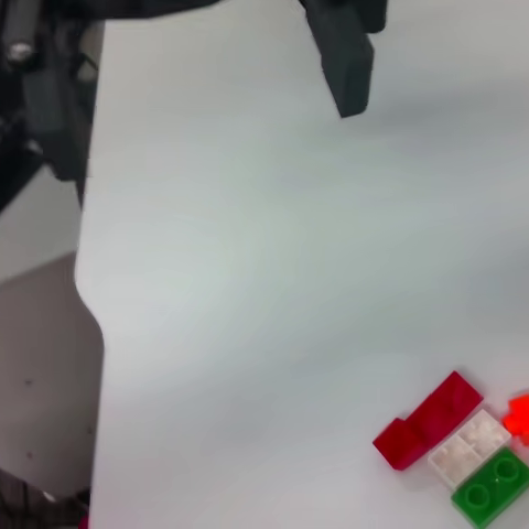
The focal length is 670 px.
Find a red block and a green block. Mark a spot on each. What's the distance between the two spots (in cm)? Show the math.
Red block: at (411, 438), depth: about 28.6 cm
Green block: at (504, 478), depth: about 26.2 cm
Gap in the image plane: about 3.3 cm
Depth gap = 28.6 - 26.2 = 2.4 cm
Distance = sqrt(gap in the image plane^2 + depth gap^2) = sqrt(3.3^2 + 2.4^2) = 4.1 cm
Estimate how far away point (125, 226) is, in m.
0.419
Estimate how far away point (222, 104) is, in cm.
46.0
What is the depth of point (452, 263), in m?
0.336
